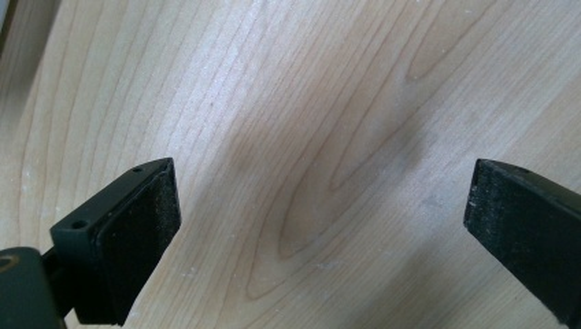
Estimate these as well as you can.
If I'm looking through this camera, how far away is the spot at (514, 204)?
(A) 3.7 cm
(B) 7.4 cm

(B)

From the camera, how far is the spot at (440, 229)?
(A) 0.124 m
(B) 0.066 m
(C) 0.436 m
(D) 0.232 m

(A)

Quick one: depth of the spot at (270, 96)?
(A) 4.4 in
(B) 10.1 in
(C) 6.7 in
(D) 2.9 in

(A)

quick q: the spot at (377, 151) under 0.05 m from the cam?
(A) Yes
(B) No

(B)

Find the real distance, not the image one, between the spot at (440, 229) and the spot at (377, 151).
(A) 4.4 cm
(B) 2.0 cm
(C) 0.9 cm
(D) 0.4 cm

(A)

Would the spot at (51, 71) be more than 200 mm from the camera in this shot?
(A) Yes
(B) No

(B)

